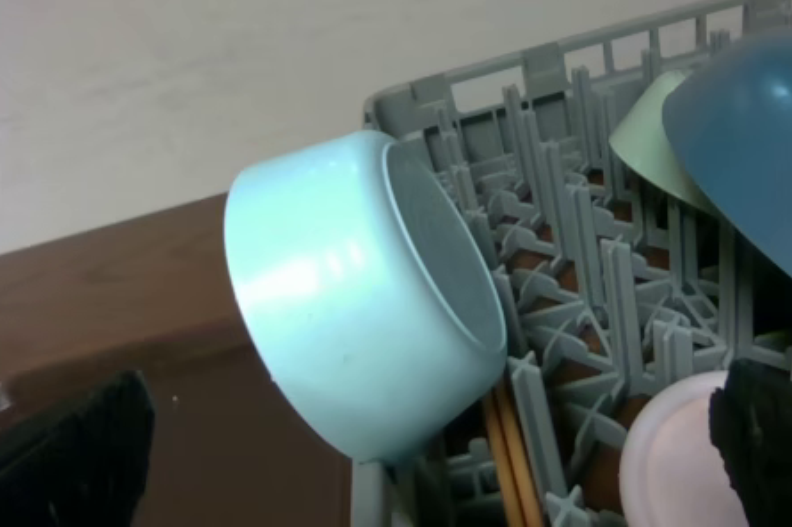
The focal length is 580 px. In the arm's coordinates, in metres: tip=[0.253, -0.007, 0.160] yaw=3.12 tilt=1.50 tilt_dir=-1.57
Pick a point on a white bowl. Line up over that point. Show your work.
White bowl: pixel (355, 266)
Where the gripper would land: below the image
Error right in the image ≈ -0.023 m
Error up in the image ≈ 0.068 m
Image right, in the arm's axes = (cos(yaw), sin(yaw)) = (cos(3.12), sin(3.12)) = (-1.000, 0.022)
Image up, in the arm's axes = (-sin(yaw), cos(yaw)) = (-0.022, -1.000)
Move = error right × image right + error up × image up = -0.023 × (-1.000, 0.022) + 0.068 × (-0.022, -1.000) = (0.022, -0.069) m
Target = tip + move = (0.253, -0.007) + (0.022, -0.069) = (0.275, -0.076) m
Length of the move = √(0.022² + (-0.069)²) = 0.072 m
Lined up to begin with (within 0.02 m)? 0.072 ≥ 0.02, so no
